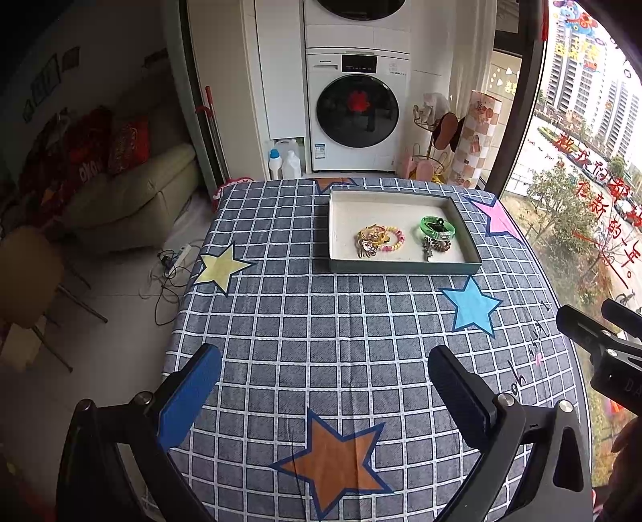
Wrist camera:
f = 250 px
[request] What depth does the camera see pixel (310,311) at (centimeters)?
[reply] 39 cm
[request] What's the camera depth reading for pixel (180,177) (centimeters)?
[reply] 107 cm
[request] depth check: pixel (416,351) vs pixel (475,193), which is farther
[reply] pixel (475,193)
